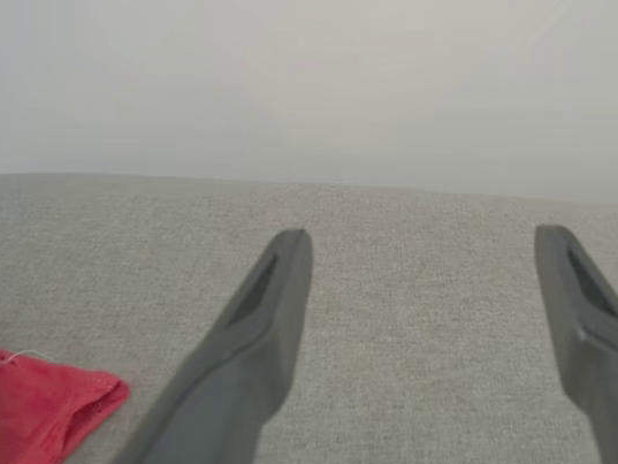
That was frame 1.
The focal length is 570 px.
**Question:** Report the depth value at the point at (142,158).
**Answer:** It's 61.1cm away.

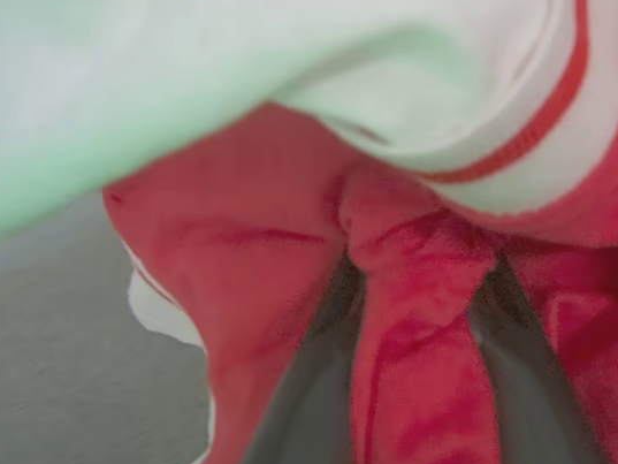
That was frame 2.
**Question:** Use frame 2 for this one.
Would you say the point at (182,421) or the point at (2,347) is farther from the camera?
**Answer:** The point at (2,347), I'd say.

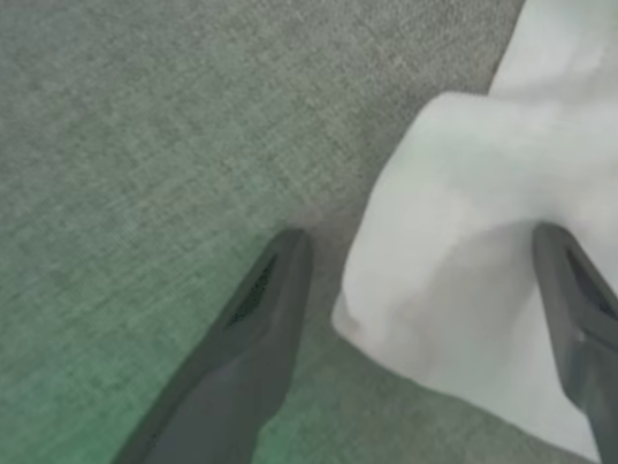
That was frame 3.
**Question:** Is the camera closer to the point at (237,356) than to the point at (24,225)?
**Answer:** yes

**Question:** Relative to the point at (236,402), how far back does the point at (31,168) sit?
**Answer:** Roughly 3.7cm.

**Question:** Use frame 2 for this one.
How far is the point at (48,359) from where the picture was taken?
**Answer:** 33.7cm from the camera.

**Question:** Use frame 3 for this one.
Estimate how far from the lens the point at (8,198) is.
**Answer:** 11.4cm, roughly.

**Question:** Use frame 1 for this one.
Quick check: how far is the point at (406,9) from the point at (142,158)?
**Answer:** Close to 30.6cm.

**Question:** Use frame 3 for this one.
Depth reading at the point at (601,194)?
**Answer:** It's 9.6cm away.

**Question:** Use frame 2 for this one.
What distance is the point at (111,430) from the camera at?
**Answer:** The point at (111,430) sits about 30.7cm away.

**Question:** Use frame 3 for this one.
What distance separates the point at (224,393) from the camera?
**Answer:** The depth is 7.7cm.

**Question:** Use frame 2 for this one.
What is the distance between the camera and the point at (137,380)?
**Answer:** The camera is 31.7cm from the point at (137,380).

